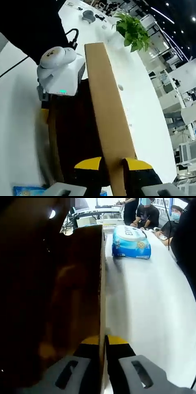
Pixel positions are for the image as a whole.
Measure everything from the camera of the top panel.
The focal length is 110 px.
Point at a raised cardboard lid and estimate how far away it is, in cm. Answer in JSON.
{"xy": [109, 123], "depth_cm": 12.3}
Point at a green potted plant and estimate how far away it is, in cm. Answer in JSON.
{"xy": [132, 30], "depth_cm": 61.6}
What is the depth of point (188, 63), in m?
4.32
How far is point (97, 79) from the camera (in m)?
0.14
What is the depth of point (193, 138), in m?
2.34
